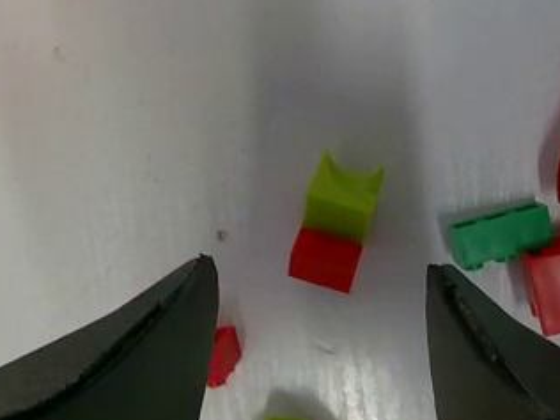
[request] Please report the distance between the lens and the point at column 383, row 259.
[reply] Looks like 17.7cm.
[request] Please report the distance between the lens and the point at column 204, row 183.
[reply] Looks like 18.4cm.
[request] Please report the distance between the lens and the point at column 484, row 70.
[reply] Looks like 16.5cm.
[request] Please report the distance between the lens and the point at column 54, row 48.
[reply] Looks like 18.7cm.
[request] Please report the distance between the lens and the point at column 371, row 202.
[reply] Looks like 16.6cm.
